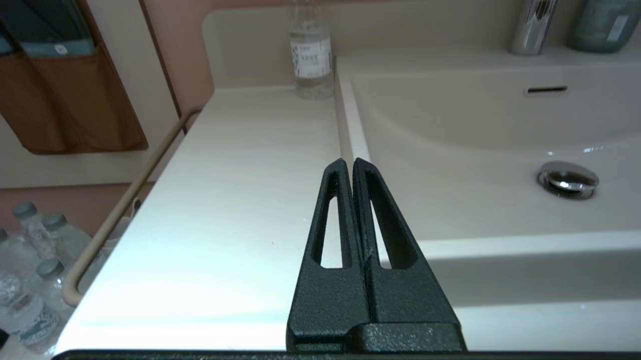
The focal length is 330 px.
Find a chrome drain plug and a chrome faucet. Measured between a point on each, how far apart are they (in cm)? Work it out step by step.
Chrome drain plug: at (568, 180), depth ~ 42.4 cm
Chrome faucet: at (526, 41), depth ~ 50.0 cm
Difference across the image ~ 21.8 cm
Depth difference = 50.0 - 42.4 = 7.6 cm
Total distance = sqrt(difference across the image**2 + depth difference**2) = sqrt(21.8**2 + 7.6**2) = 23.1 cm
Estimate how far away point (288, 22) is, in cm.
53.0
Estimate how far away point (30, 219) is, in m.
0.611
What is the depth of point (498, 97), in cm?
47.2
